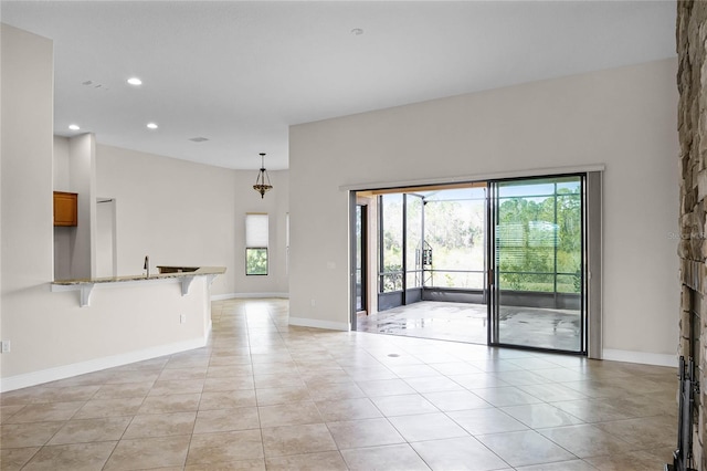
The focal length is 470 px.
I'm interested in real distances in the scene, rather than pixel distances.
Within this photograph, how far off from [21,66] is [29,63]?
8 centimetres

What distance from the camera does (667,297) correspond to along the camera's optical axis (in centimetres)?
507

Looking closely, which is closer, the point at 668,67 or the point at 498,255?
the point at 668,67

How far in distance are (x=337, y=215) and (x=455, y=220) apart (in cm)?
548

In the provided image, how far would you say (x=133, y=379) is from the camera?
4746 mm

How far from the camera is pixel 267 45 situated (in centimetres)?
473

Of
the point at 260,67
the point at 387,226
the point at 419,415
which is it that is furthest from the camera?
the point at 387,226

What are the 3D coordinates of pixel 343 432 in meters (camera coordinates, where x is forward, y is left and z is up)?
(3.37, 0.07, -1.41)

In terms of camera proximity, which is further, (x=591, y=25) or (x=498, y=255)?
(x=498, y=255)

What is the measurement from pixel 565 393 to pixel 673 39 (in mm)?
3553

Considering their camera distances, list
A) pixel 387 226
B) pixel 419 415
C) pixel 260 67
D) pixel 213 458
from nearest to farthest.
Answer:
1. pixel 213 458
2. pixel 419 415
3. pixel 260 67
4. pixel 387 226

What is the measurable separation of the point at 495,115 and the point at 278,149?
4.94 meters

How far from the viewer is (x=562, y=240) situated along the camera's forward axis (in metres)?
5.71

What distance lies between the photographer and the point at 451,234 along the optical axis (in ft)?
39.8

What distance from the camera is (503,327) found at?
6090mm

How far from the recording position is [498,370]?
4973mm

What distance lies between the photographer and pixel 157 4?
3.94m

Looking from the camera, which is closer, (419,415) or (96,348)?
(419,415)

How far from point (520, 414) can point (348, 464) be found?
1577 millimetres

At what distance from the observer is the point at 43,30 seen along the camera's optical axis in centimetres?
443

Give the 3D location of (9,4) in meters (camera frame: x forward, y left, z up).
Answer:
(4.00, 2.91, 1.94)

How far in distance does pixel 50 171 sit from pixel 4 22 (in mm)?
1375

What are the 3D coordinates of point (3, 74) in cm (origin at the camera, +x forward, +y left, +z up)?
(434, 321, 148)
